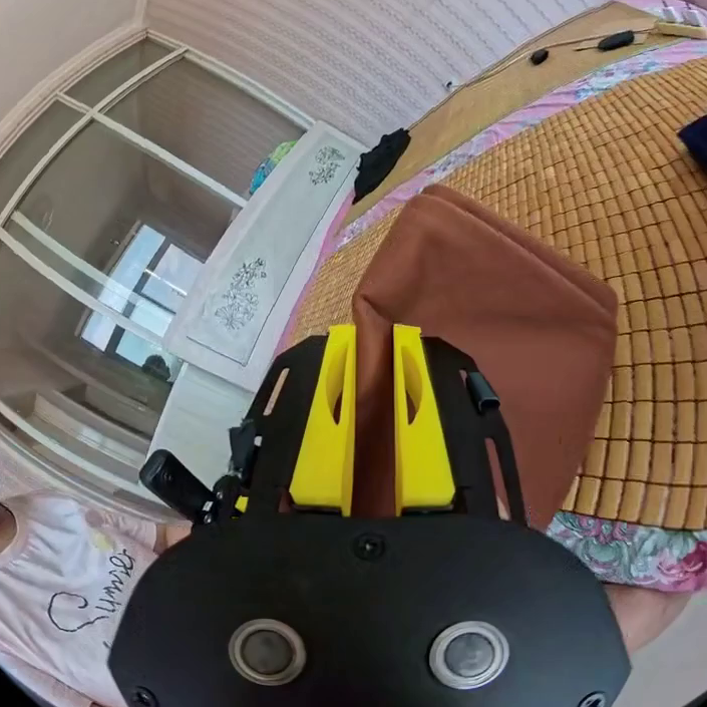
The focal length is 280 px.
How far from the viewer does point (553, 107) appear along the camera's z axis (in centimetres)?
40.2

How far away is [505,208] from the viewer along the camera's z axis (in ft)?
1.449

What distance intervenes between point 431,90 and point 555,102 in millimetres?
1171

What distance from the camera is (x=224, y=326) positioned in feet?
4.176

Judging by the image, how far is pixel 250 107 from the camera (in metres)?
1.451

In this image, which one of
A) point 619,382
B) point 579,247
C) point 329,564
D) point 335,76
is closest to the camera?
point 329,564

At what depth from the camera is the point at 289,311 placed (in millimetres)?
1404

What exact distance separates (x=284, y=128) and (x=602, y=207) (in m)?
2.147

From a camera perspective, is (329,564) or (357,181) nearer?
(329,564)

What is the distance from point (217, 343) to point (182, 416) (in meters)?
0.431

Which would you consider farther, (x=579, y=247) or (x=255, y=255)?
(x=255, y=255)

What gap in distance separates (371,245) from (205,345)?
896 mm

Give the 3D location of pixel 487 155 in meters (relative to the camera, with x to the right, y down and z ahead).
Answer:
(0.345, -0.507, 0.561)

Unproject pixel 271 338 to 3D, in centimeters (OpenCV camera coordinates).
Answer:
(-40.9, -7.1, 136.4)

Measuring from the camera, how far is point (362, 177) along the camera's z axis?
139.6 cm

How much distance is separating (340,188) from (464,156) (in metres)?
1.089

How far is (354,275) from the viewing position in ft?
3.027

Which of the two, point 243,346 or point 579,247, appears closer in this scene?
point 579,247

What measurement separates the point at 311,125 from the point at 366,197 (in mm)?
903

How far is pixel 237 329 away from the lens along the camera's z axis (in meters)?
1.298

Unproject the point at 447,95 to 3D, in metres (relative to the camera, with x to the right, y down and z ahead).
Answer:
(0.528, -1.479, 1.132)

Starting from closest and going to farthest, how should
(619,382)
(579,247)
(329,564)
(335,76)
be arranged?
(329,564) < (619,382) < (579,247) < (335,76)

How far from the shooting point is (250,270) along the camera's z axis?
1325mm
